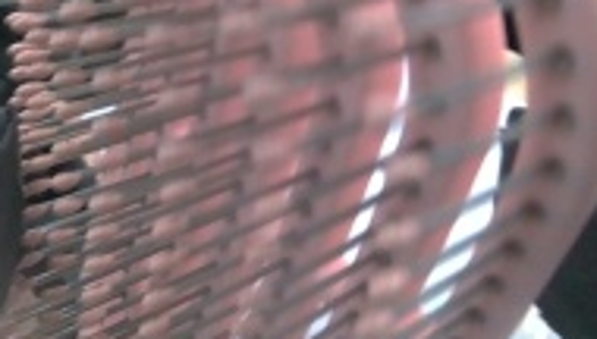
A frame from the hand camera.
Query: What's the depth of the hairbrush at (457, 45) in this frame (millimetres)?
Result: Approximately 63 mm.
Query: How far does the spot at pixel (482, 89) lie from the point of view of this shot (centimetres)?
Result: 6.4 cm.
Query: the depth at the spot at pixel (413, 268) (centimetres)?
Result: 6.9 cm or so.
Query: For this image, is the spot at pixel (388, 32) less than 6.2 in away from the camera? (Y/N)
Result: Y.
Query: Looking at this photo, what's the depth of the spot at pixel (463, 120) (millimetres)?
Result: It's about 65 mm away.
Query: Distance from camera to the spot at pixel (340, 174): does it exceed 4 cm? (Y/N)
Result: Y.
